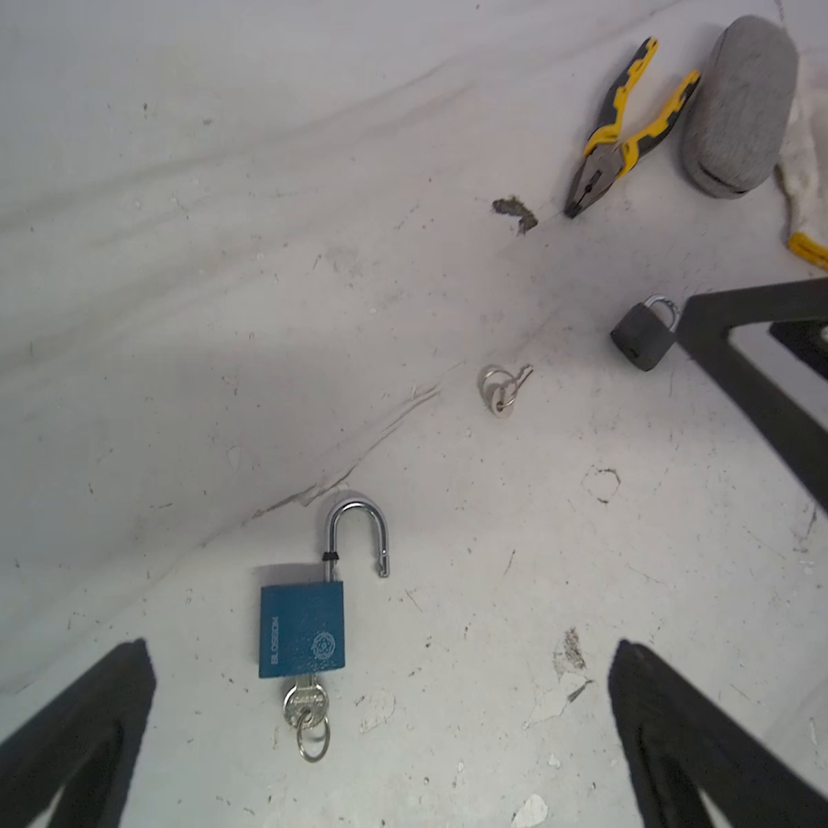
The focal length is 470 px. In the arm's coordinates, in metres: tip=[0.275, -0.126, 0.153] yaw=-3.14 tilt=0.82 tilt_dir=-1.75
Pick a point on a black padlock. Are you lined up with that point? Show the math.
Black padlock: at (643, 337)
Spot straight below the gripper: (328, 626)
Error right in the picture ≈ 0.186 m
Error up in the picture ≈ 0.150 m
Picture right, in the arm's axes = (cos(yaw), sin(yaw)) = (cos(-3.14), sin(-3.14)) = (-1.000, -0.002)
Picture up, in the arm's axes = (-sin(yaw), cos(yaw)) = (0.002, -1.000)
Move = error right × picture right + error up × picture up = 0.186 × (-1.000, -0.002) + 0.150 × (0.002, -1.000) = (-0.186, -0.150) m
Target = tip + move = (0.275, -0.126) + (-0.186, -0.150) = (0.089, -0.276) m
Distance to move = √((-0.186)² + (-0.150)²) = 0.239 m
Lined up (within 0.02 m)? 0.239 ≥ 0.02, so no
